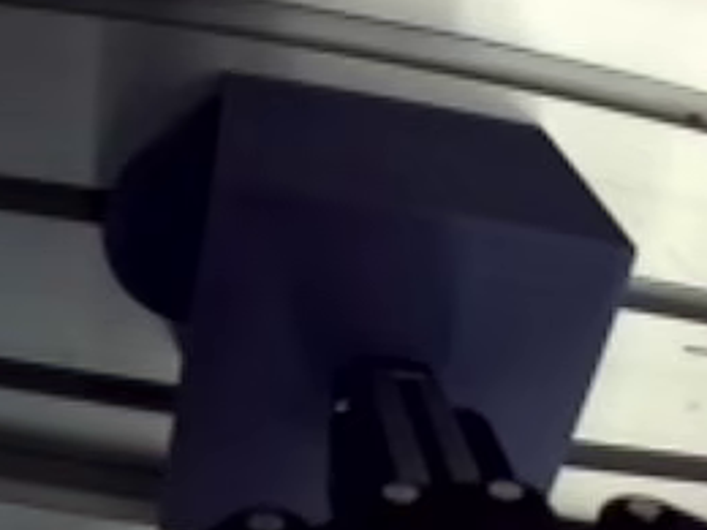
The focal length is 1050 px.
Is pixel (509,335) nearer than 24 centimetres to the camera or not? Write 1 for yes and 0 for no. 1
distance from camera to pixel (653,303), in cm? 26.5
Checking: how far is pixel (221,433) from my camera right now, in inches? 7.2
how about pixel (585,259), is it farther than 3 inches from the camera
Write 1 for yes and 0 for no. 1
